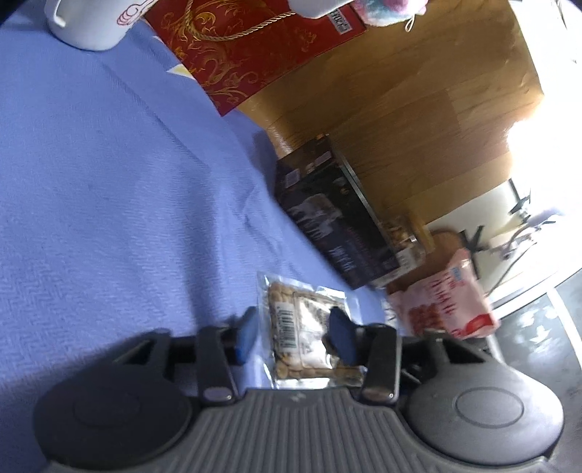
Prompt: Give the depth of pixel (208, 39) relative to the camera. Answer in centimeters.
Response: It's roughly 21.1 centimetres from the lens.

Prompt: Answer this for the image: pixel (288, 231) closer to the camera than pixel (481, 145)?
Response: Yep

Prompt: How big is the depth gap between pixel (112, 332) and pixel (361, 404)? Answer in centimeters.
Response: Around 2.9 centimetres, I think.

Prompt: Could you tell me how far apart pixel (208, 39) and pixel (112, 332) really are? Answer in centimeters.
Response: Straight line: 28.5 centimetres.

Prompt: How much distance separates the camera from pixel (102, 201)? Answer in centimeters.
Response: The camera is 10.5 centimetres from pixel (102, 201).

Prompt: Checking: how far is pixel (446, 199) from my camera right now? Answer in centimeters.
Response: Roughly 50.1 centimetres from the viewpoint.

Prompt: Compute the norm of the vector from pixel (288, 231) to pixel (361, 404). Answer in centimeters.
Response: Best guess: 23.8 centimetres.

